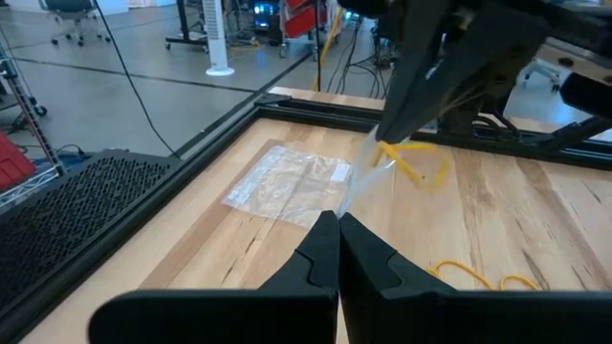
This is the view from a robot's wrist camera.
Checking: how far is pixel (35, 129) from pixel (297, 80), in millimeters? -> around 2362 millimeters
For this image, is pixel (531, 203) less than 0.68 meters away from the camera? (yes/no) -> yes
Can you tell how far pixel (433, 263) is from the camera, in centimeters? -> around 32.2 centimeters
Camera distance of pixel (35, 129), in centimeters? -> around 90.8 centimeters
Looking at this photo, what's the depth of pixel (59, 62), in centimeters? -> around 345.2 centimeters
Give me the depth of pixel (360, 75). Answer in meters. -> around 3.035 meters
